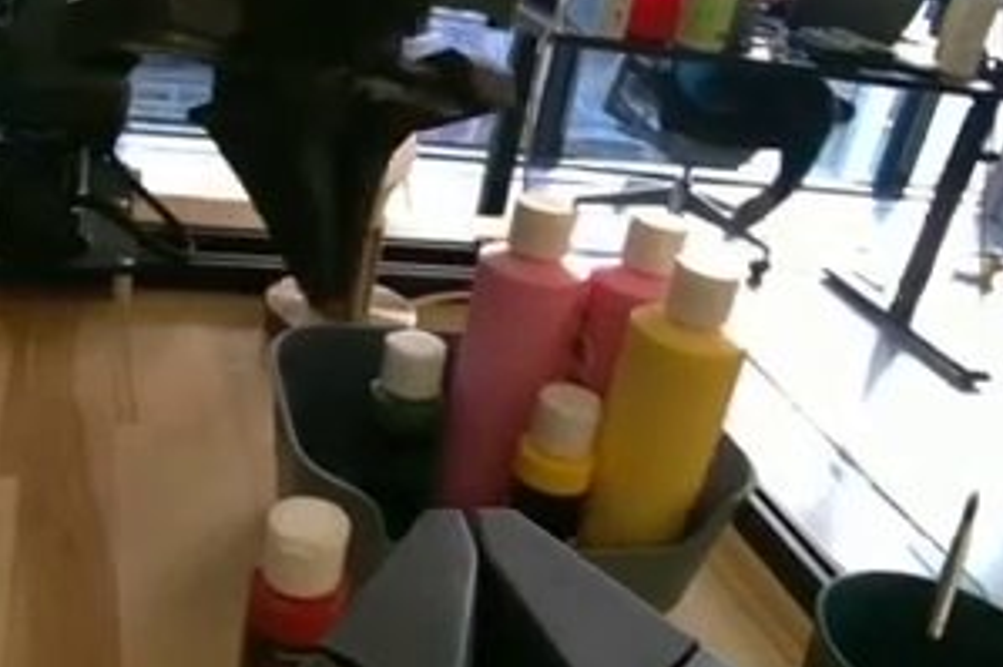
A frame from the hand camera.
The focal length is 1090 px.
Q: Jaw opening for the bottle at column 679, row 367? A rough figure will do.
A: 5 cm
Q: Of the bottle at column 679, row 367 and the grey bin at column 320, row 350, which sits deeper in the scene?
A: The grey bin
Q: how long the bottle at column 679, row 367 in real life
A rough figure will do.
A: 13 cm
